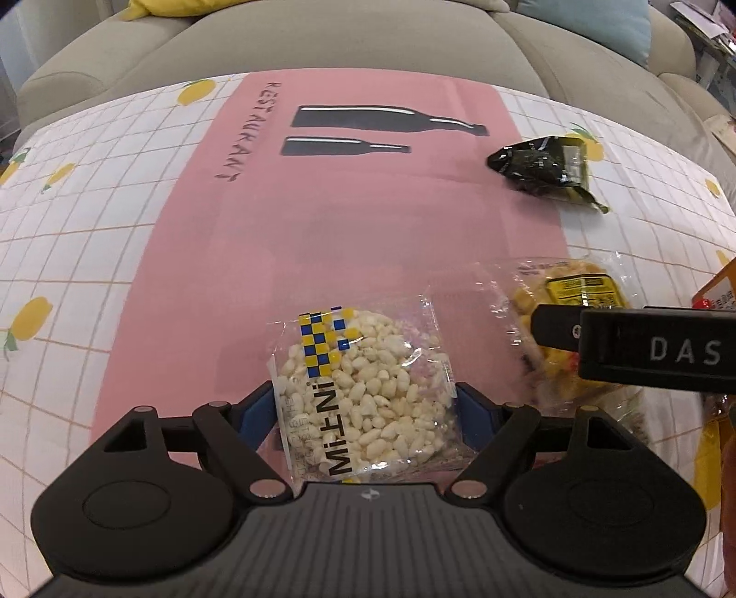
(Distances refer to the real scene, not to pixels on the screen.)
Query: Please give distance of the spot at (530, 193) from the spot at (276, 234).
Result: 7.6 inches
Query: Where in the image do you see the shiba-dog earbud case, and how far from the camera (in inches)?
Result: not in the image
Query: As seen in the photo, which lies farther from the camera: the spot at (201, 61) or the spot at (230, 98)?
Result: the spot at (201, 61)
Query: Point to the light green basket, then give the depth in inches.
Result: not in this picture
Query: Find a puffed-rice bag. Give the pixel, then the depth in inches.
Result: (364, 391), 5.3 inches
